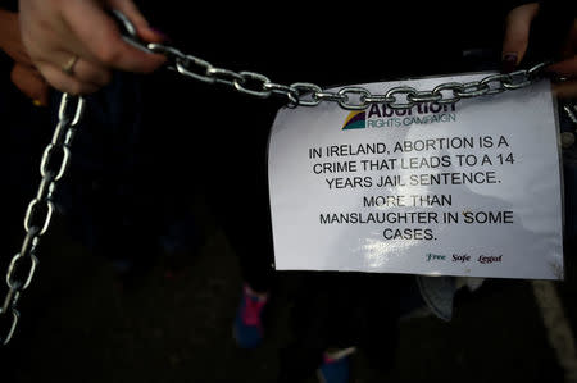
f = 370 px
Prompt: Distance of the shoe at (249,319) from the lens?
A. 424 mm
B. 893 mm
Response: B. 893 mm

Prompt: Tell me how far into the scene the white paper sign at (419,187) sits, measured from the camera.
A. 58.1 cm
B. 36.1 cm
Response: B. 36.1 cm

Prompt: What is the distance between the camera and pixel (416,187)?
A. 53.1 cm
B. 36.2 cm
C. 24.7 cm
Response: B. 36.2 cm

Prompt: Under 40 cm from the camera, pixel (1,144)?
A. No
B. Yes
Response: A. No

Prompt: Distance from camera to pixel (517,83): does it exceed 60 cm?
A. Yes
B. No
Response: B. No

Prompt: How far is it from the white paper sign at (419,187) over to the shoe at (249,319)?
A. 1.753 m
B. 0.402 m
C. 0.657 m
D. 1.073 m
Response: C. 0.657 m

